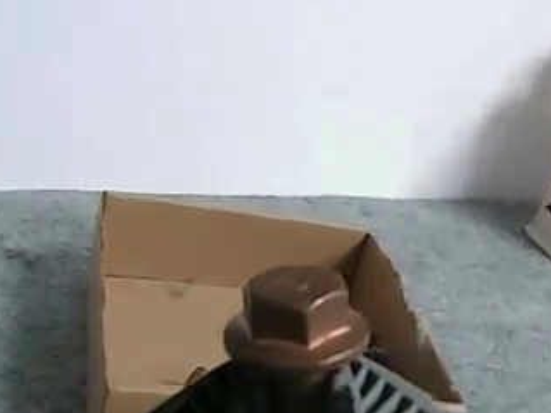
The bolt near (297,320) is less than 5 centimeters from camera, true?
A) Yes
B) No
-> B
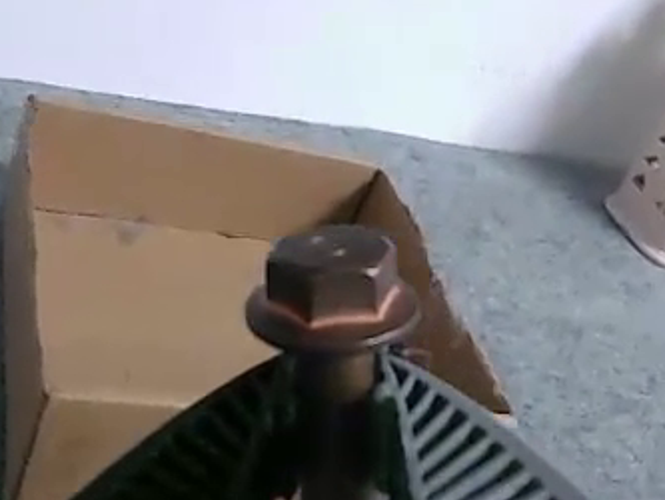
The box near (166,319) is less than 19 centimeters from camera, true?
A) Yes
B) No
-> B
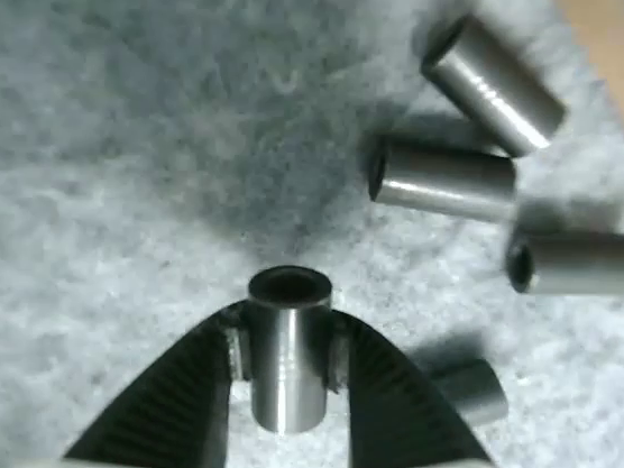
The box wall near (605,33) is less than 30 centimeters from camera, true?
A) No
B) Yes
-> B
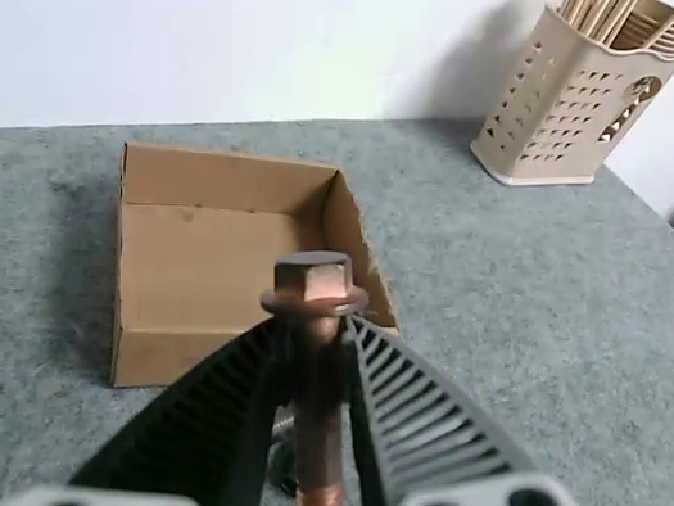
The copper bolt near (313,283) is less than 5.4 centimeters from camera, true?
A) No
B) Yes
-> A
